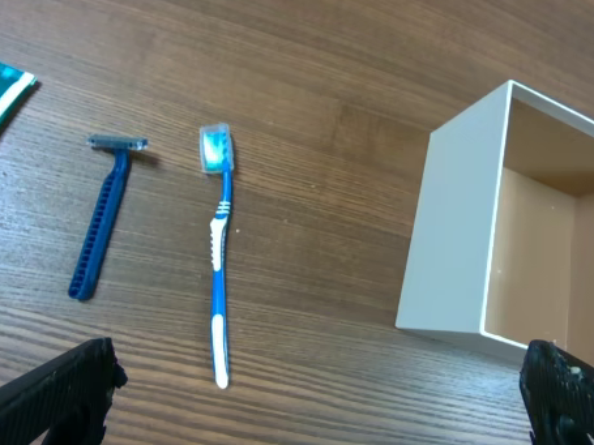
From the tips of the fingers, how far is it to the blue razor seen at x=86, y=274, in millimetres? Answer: That's about 229 millimetres.
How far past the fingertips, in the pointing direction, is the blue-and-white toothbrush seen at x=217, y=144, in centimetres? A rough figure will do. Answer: 23 centimetres forward.
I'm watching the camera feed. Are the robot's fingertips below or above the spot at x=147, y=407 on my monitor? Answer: In the photo, the robot's fingertips are above the spot at x=147, y=407.
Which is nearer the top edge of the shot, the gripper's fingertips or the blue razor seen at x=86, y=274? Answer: The blue razor seen at x=86, y=274 is nearer the top of the shot than the gripper's fingertips.
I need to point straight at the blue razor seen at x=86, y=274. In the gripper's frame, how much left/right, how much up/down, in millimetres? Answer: The in-plane displacement from the gripper axis to the blue razor seen at x=86, y=274 amounts to 149 millimetres to the left and 83 millimetres down.
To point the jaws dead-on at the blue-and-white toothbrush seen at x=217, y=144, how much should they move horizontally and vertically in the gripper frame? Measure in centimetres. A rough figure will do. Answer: The sideways and vertical offset from the gripper's axis to the blue-and-white toothbrush seen at x=217, y=144 is 8 centimetres to the left and 2 centimetres down.
